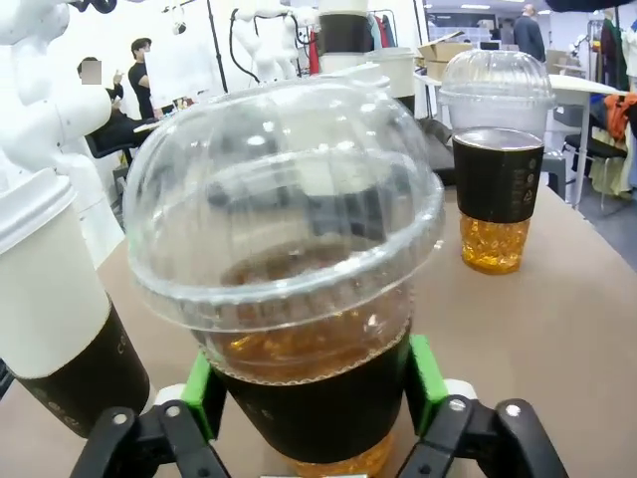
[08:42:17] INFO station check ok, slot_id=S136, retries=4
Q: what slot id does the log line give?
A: S136
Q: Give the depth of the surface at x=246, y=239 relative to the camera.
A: Around 7.5 centimetres.
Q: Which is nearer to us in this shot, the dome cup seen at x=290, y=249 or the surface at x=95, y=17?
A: That would be the dome cup seen at x=290, y=249.
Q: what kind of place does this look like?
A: it looks like an indoor lab or office workspace.
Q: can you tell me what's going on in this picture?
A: a gripper with green pads is holding a clear plastic cup of brown drink with a dark sleeve, with more cups on the table and people in the background.
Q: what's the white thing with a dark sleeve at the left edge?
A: a cup with a white lid
